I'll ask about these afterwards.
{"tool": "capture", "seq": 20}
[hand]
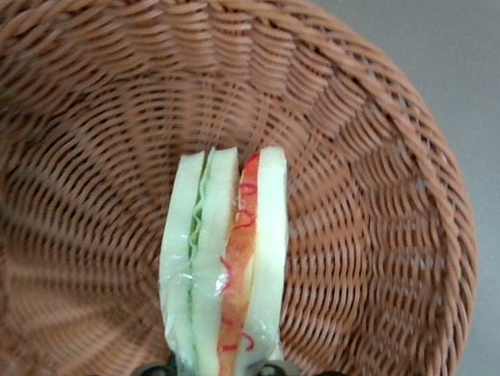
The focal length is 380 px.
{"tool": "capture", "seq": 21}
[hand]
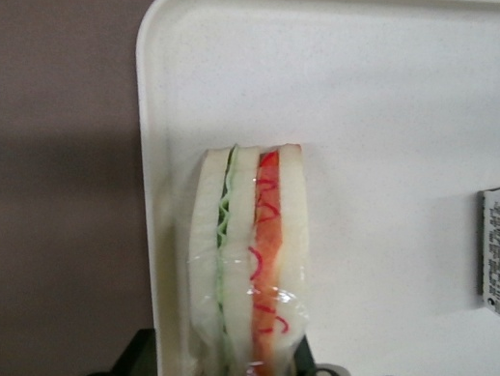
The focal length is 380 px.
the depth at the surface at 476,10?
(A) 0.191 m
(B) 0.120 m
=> A
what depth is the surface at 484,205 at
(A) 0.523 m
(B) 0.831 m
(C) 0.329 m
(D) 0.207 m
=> D
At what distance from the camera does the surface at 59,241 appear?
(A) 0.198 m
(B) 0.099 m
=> A
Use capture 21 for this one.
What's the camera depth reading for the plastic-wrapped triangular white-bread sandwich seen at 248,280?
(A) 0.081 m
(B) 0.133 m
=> B
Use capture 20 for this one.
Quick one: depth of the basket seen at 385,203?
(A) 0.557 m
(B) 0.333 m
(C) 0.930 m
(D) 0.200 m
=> D
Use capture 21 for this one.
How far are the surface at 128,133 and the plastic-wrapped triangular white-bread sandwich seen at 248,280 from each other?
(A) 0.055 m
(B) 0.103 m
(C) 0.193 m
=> B
